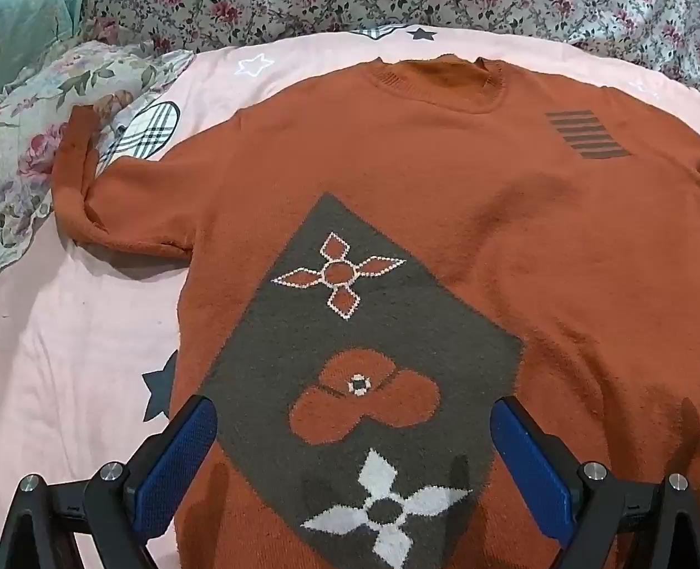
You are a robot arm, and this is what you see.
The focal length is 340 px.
Distance between point (262,431) and point (413,554) please
(A) 2.0cm
(B) 9.1cm
(C) 4.3cm
(B)
So how far away from us is point (251,517) in this picture?
(A) 12.4cm
(B) 22.0cm
(A)
Tell me which of point (413,554) and point (431,382) is more distant from the lens.
(A) point (431,382)
(B) point (413,554)
(A)
How far away from the viewer does point (579,174) sit?
(A) 22.4cm
(B) 11.9cm
(A)
If I drew a straight line from point (251,517) to point (579,174), how long would it be?
(A) 47.0cm
(B) 31.9cm
(C) 102.0cm
(D) 69.3cm
(B)
